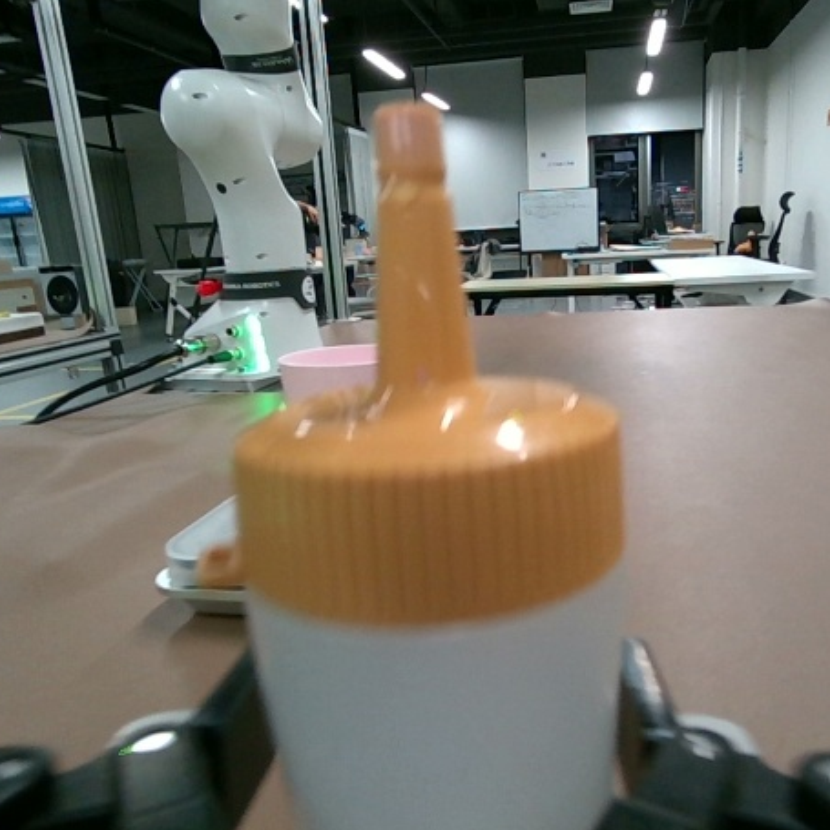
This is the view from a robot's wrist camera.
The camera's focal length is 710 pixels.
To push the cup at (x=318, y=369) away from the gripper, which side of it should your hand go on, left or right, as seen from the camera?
right

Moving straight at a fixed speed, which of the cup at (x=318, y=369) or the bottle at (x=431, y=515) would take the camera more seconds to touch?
the cup

